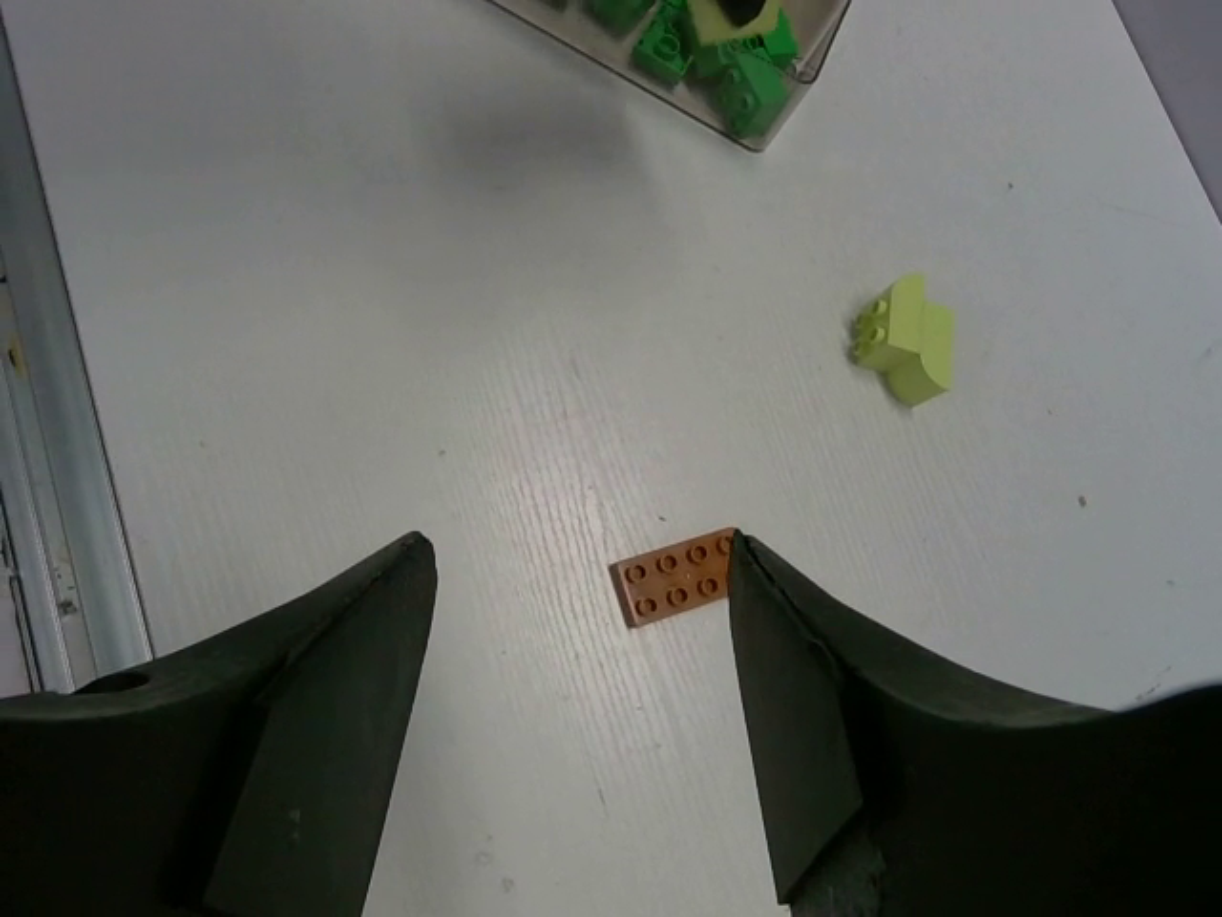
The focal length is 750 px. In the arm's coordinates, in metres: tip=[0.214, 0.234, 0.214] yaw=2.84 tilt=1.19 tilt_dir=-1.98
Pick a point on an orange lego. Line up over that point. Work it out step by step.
Orange lego: at (680, 577)
Where the gripper would land: (480, 626)
Gap right in the image ≈ 0.093 m
Gap up in the image ≈ 0.026 m
Image right, in the arm's axes = (cos(yaw), sin(yaw)) = (cos(2.84), sin(2.84)) = (-0.955, 0.297)
Image up, in the arm's axes = (-sin(yaw), cos(yaw)) = (-0.297, -0.955)
Move = gap right × image right + gap up × image up = 0.093 × (-0.955, 0.297) + 0.026 × (-0.297, -0.955) = (-0.097, 0.003) m
New position = tip + move = (0.214, 0.234) + (-0.097, 0.003) = (0.117, 0.237) m
Distance to move = √((-0.097)² + 0.003²) = 0.097 m
Lined up already (within 0.02 m)? 0.097 ≥ 0.02, so no
